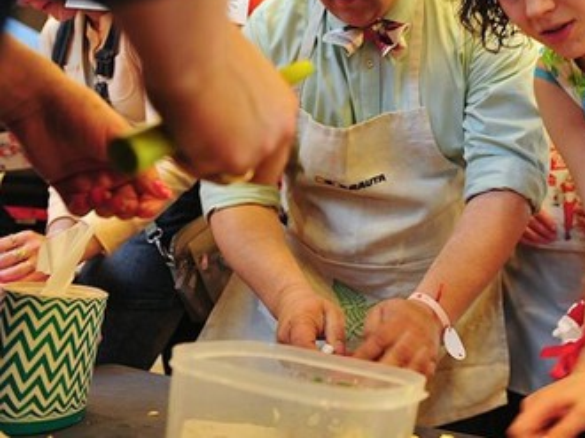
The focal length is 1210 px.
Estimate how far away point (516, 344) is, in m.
1.783
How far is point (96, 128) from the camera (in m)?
1.138
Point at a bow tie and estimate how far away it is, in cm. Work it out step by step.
Location: (373, 32)
Opposite edges: (323, 38), (403, 38)
Apparent size = 403 − 323 = 80 px
Actual size ≈ 11.2 cm
Distance = focal length × actual size ÷ apparent size = 1210 × 11.2 ÷ 80 = 169.4 cm
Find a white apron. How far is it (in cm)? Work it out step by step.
Location: (390, 231)
Opposite edges: (309, 7), (472, 415)
Apparent size = √((472 − 309)² + (415 − 7)²) = 439 px
Actual size ≈ 61.5 cm
Distance = focal length × actual size ÷ apparent size = 1210 × 61.5 ÷ 439 = 169.5 cm
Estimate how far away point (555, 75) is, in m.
1.599
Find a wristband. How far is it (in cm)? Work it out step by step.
Location: (447, 325)
Opposite edges: (419, 291), (463, 357)
Apparent size = √((463 − 419)² + (357 − 291)²) = 79 px
Actual size ≈ 9.6 cm
Distance = focal length × actual size ÷ apparent size = 1210 × 9.6 ÷ 79 = 147.0 cm
